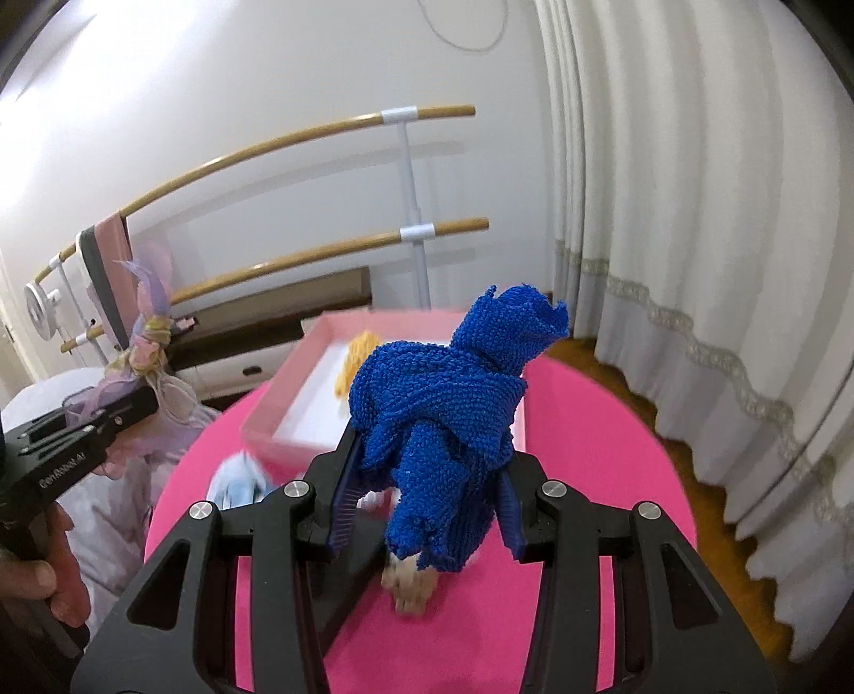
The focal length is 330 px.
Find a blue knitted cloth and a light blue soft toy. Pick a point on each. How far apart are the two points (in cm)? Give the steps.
Blue knitted cloth: at (449, 407), depth ≈ 9.0 cm
Light blue soft toy: at (234, 480), depth ≈ 25.2 cm
Difference in the image plane ≈ 21.5 cm
Depth difference = 25.2 - 9.0 = 16.2 cm
Distance = sqrt(difference in the image plane^2 + depth difference^2) = sqrt(21.5^2 + 16.2^2) = 26.9 cm
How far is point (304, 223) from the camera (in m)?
1.56
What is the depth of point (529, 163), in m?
1.63
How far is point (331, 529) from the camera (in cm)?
6.7
